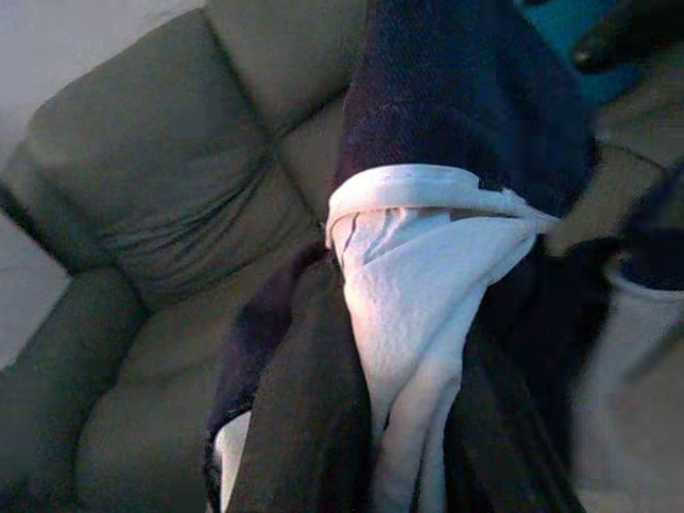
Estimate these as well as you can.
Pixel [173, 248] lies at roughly 100.1 centimeters from the camera.
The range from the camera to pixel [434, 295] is 6.4 centimeters.
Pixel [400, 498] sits 5.9 centimeters from the camera.
